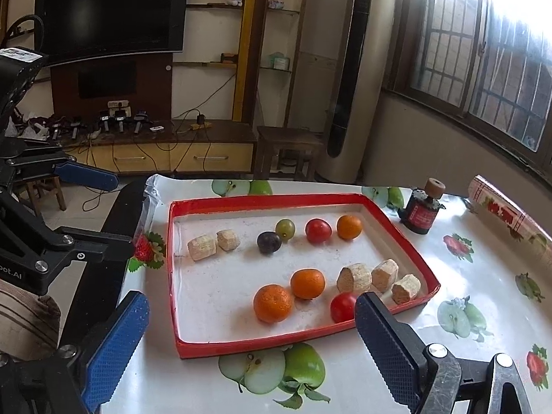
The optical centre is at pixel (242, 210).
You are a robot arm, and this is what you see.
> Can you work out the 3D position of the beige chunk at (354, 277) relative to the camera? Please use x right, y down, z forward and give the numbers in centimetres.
[10.8, 6.1, 26.2]
